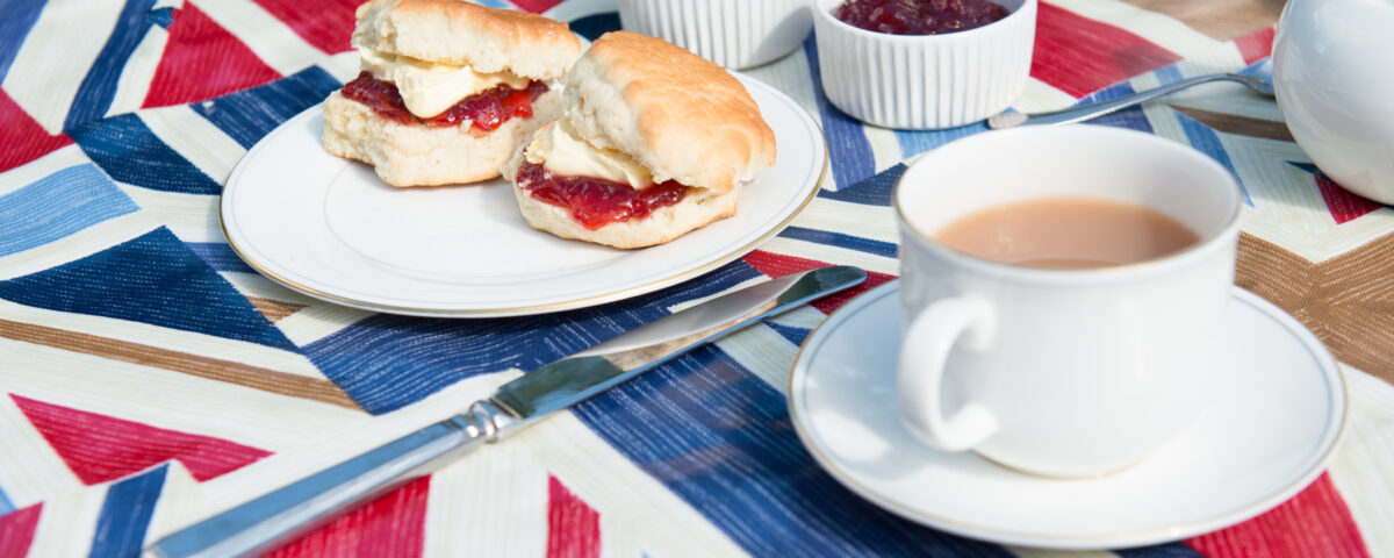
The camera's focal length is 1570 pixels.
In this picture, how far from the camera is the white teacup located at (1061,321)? 35.4 centimetres.
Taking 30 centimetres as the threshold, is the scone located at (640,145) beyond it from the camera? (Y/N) Y.
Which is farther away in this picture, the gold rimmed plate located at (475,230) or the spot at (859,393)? The gold rimmed plate located at (475,230).
